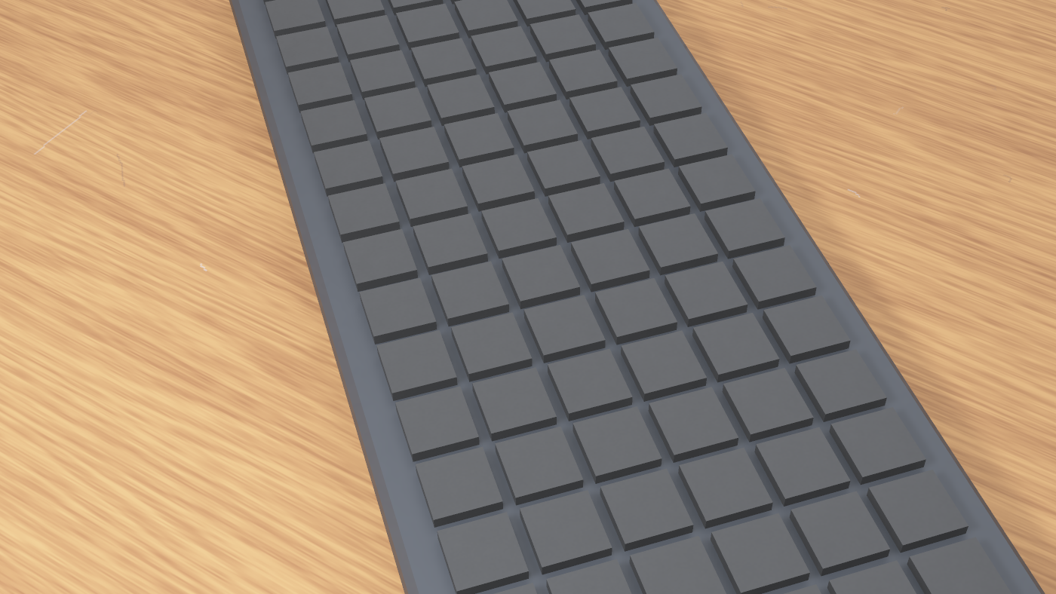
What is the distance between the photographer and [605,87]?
41.6 cm

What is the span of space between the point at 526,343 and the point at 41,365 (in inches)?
5.00

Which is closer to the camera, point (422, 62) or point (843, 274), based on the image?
point (843, 274)

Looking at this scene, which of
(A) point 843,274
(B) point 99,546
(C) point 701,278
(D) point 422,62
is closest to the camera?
(B) point 99,546

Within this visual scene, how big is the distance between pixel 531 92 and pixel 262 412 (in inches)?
4.99

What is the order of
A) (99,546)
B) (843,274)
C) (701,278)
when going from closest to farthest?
(99,546), (701,278), (843,274)

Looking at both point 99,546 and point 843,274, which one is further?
point 843,274

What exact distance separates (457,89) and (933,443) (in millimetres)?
173

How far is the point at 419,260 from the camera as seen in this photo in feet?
1.214

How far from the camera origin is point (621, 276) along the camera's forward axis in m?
0.361

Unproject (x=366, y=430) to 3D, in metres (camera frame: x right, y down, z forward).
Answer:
(-0.038, 0.031, 0.332)

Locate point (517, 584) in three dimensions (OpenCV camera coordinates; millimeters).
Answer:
(-2, 62, 303)

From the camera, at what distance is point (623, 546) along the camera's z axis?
30.8cm

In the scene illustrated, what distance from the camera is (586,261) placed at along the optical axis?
1.196ft

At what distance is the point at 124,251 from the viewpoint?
15.49 inches

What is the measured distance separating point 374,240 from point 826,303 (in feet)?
0.387

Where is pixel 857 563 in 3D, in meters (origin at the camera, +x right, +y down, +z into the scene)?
(0.071, 0.058, 0.304)

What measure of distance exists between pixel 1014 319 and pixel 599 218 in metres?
0.113

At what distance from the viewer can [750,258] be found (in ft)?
1.196

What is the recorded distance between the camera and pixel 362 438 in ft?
1.091

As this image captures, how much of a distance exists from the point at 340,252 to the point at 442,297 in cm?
3.4

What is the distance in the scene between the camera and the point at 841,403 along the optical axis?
0.331 metres
